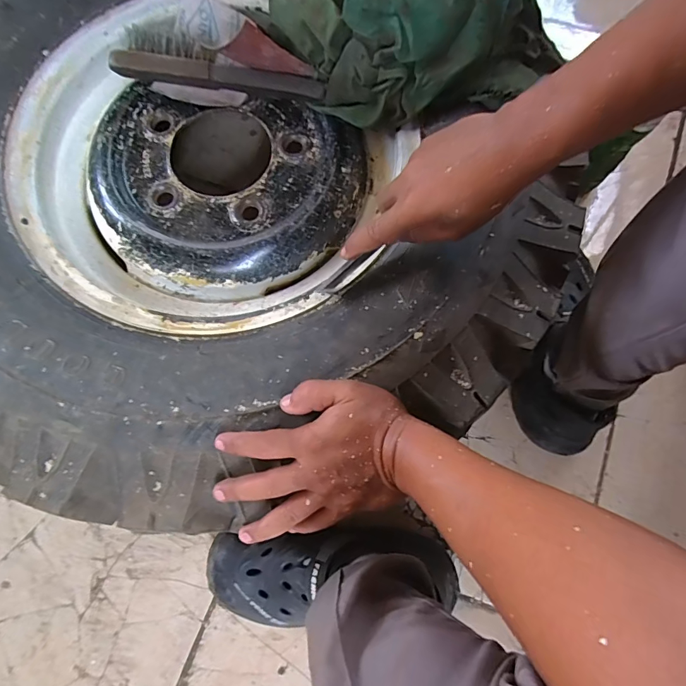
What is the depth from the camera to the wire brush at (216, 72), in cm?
46.0
